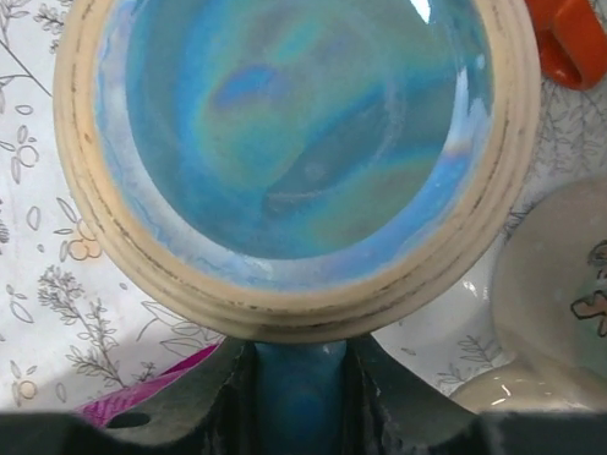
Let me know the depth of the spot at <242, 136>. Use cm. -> I'd say 9.0cm.
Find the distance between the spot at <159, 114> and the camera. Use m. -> Estimated at 0.089m.
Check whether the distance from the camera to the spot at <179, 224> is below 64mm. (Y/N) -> N
